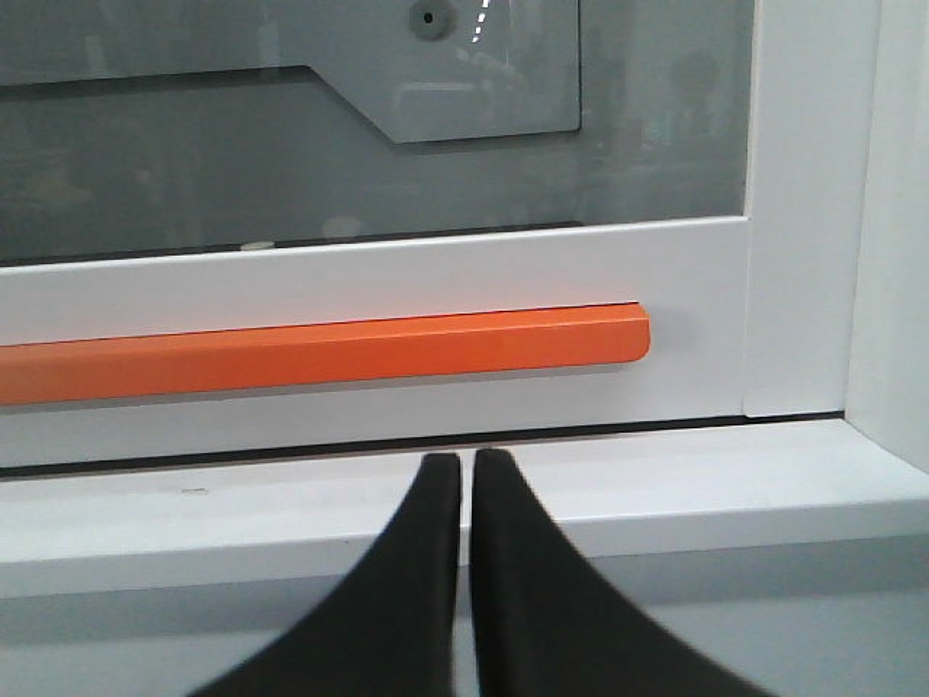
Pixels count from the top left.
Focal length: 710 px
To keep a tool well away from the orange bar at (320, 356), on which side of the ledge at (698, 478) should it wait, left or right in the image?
right
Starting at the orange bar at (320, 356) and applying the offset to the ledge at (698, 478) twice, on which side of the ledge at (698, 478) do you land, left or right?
right
